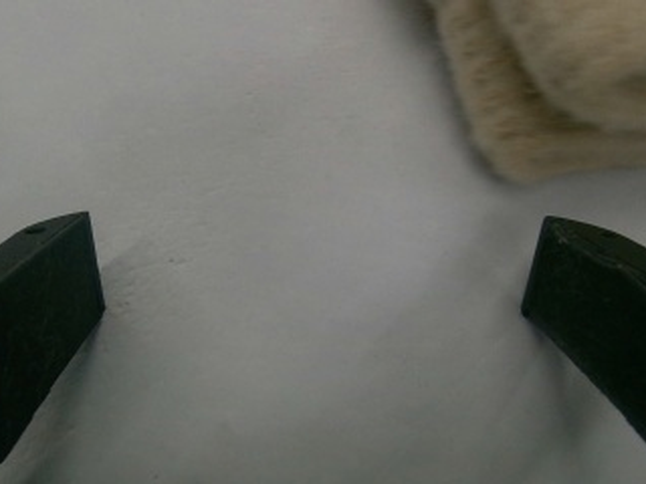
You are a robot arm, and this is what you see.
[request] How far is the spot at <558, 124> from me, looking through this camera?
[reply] Depth: 4.2 in.
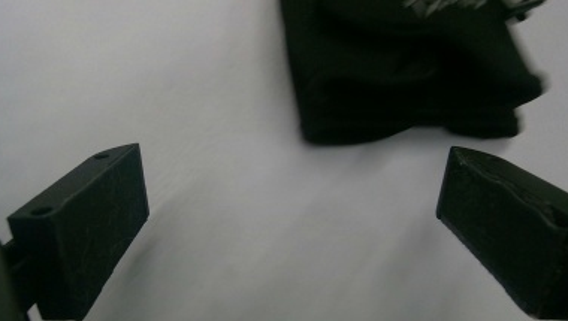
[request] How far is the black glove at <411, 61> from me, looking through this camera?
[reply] Depth: 4.7 in.
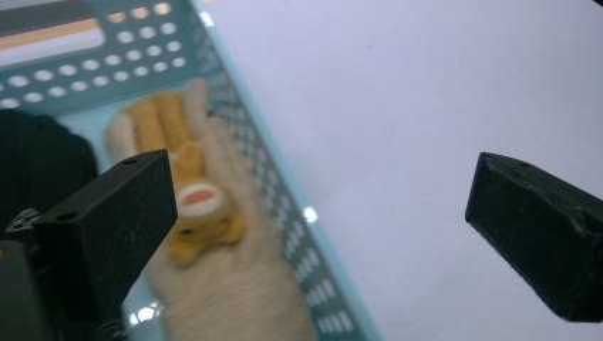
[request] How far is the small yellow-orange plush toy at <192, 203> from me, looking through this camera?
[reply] Depth: 6.5 in.
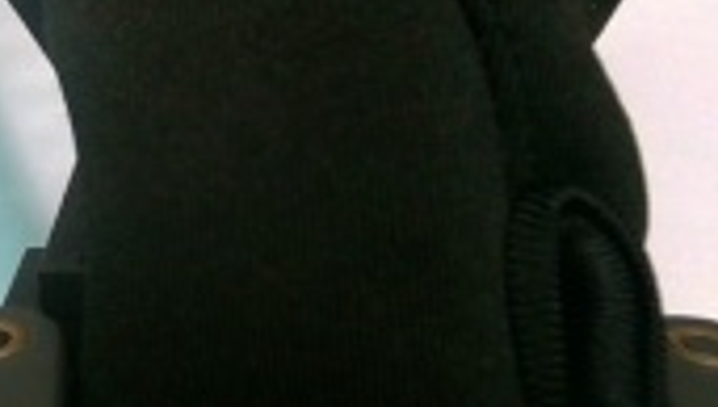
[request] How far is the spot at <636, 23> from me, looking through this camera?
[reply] Depth: 10.8 in.
